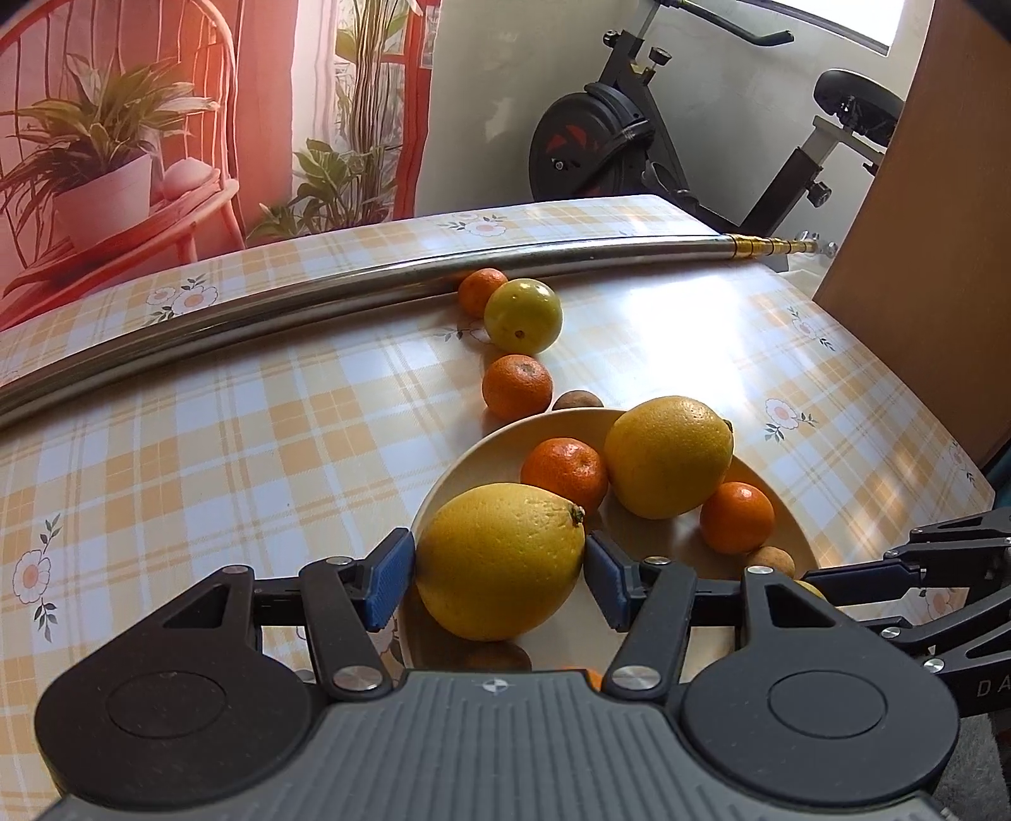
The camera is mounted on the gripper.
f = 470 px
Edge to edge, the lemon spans 2 inches.
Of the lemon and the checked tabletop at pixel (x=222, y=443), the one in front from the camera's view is the lemon.
